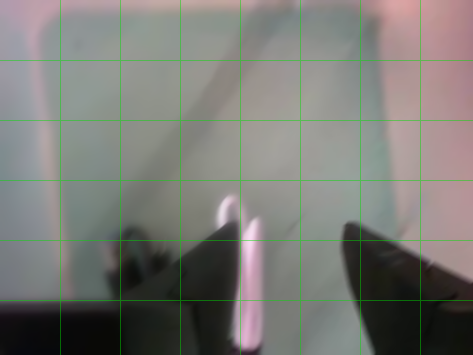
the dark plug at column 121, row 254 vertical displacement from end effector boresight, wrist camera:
down: 0.7 inches
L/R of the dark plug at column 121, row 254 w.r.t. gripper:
left
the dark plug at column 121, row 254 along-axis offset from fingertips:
0.6 inches
